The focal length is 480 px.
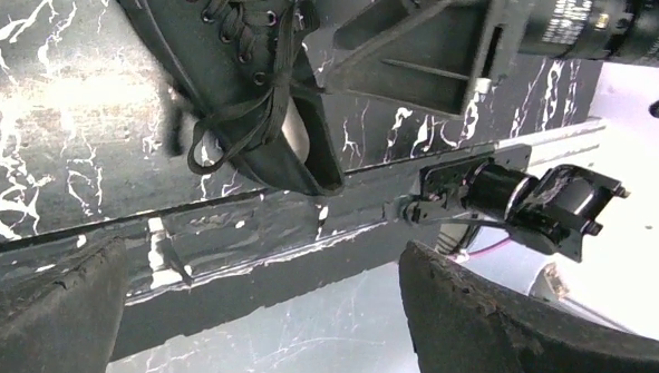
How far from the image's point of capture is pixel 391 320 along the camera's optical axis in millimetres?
604

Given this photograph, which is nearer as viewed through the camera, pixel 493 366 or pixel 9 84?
pixel 493 366

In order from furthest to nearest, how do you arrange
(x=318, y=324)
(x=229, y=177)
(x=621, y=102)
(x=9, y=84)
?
1. (x=621, y=102)
2. (x=318, y=324)
3. (x=229, y=177)
4. (x=9, y=84)

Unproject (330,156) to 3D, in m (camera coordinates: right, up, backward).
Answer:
(0.000, 0.022, -0.349)

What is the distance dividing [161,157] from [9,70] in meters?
0.111

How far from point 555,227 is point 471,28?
0.982 feet

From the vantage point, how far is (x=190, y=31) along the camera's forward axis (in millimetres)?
282

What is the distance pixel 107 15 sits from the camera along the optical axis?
27.8 cm

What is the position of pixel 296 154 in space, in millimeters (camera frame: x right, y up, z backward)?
(-24, 23, -338)

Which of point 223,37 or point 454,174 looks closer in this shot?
point 223,37

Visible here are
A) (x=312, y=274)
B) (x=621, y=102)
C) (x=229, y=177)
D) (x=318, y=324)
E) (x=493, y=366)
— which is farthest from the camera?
(x=621, y=102)

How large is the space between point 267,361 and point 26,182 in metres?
0.301

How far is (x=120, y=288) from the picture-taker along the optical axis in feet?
0.439

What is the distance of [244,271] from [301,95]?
0.168m

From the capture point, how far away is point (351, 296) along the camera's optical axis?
53.3 cm

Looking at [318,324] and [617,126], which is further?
[617,126]

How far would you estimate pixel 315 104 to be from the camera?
0.344m

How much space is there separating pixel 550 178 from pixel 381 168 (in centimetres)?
17.4

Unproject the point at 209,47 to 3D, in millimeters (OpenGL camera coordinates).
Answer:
(-75, 86, -291)

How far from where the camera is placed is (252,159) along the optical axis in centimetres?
34.2

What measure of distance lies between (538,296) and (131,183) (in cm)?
73.4

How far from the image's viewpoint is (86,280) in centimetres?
10.7

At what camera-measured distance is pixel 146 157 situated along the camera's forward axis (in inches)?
12.82
